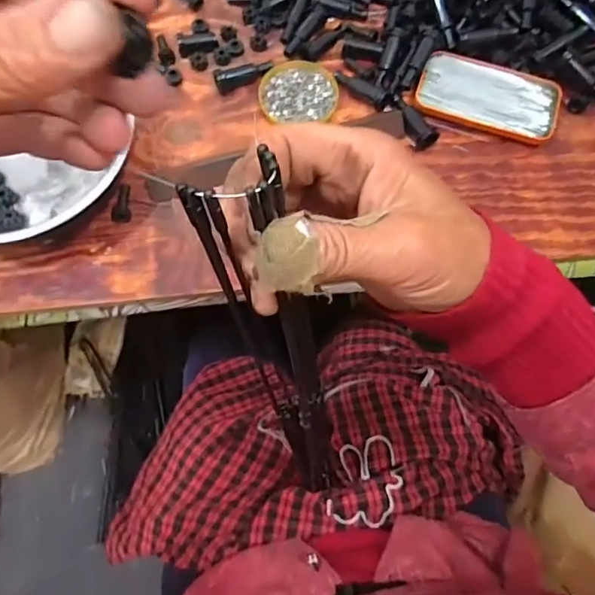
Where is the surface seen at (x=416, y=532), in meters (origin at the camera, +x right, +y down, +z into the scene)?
(0.109, 0.212, 0.480)

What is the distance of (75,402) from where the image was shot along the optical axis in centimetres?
115.8

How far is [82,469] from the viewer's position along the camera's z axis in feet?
3.747

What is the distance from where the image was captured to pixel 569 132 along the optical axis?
20.65 inches

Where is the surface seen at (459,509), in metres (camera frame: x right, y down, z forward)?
(0.170, 0.221, 0.553)

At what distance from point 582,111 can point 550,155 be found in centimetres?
6.7

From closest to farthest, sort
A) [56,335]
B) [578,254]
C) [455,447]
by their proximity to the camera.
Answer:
[578,254], [455,447], [56,335]

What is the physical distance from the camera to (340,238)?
0.183 m

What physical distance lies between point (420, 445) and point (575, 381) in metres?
0.336

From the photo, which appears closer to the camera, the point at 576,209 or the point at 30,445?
the point at 576,209

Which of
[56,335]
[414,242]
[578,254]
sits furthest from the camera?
[56,335]

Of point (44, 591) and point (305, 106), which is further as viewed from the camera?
point (44, 591)

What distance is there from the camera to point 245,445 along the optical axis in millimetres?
589

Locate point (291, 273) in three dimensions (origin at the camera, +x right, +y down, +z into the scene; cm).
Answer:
(-0.2, -0.9, 17.1)

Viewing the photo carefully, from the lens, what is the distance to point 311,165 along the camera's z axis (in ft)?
0.628

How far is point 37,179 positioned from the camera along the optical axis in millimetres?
510

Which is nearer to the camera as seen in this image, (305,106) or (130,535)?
(305,106)

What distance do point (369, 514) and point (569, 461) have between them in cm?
27.5

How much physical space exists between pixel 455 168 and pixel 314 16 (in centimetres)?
23.9

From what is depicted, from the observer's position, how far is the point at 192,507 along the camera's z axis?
21.93 inches

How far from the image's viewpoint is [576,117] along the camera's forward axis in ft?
1.747

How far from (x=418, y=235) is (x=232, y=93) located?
43.0 cm

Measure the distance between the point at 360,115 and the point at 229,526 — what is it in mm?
449
